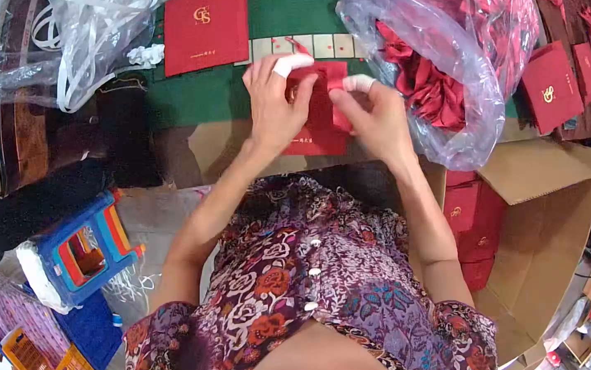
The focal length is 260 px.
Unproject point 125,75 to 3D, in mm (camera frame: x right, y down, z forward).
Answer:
(-314, -197, 361)

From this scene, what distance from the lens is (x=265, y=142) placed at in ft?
1.019

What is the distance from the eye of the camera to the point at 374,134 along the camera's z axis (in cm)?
27.7

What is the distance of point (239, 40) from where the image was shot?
33.2cm

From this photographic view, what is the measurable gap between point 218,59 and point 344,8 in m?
0.206

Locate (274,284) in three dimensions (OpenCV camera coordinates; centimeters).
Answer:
(-2.1, 10.0, 24.5)

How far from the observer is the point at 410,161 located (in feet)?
0.913

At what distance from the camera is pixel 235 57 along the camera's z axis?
34.0cm

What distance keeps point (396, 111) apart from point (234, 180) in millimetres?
222

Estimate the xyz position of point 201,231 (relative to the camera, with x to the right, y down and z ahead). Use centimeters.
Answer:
(-13.5, 6.7, 34.5)

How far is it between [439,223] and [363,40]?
290 millimetres

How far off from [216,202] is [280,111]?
0.151m

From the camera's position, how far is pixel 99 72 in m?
0.256

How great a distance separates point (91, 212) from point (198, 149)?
73.9 centimetres

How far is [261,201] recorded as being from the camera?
48.9cm

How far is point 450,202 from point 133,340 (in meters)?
0.729

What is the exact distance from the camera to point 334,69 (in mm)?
327

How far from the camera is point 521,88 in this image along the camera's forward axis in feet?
1.067
